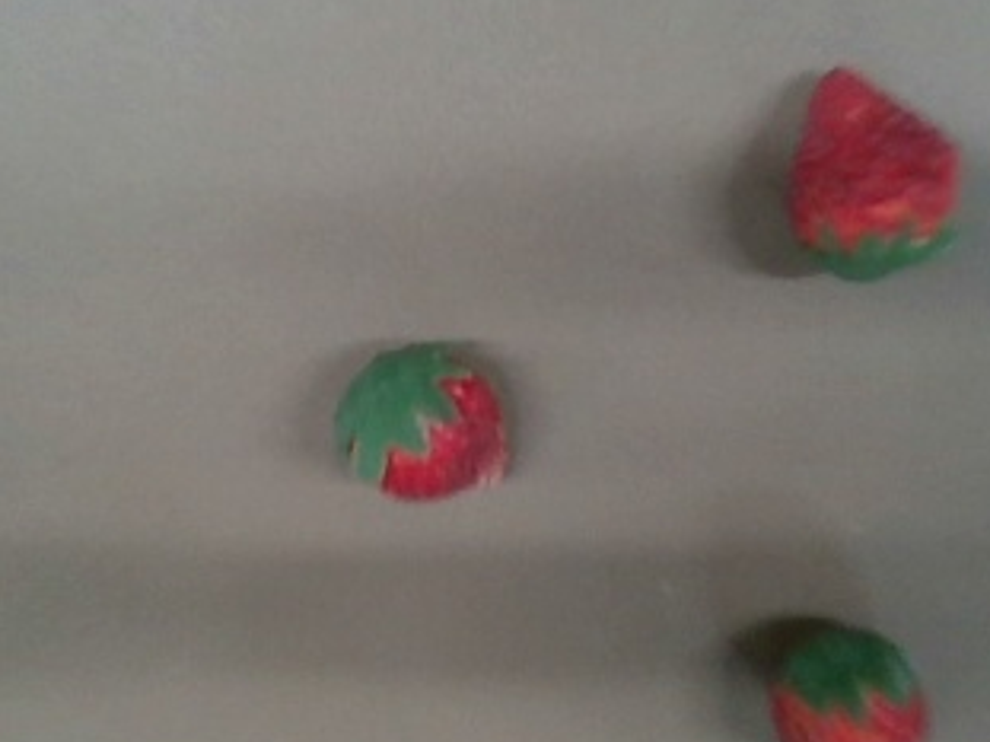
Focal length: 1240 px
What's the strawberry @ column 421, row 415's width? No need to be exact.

3 centimeters

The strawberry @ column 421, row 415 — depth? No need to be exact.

24 centimeters

